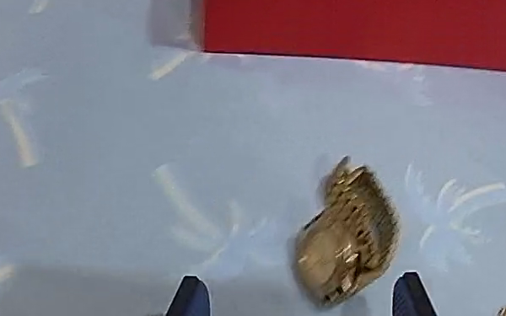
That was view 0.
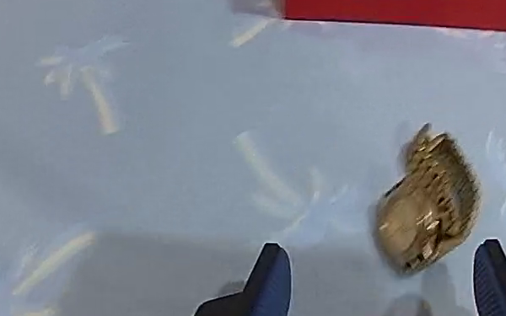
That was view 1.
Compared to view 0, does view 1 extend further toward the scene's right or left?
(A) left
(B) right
A
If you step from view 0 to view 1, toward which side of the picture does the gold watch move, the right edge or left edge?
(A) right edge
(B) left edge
A
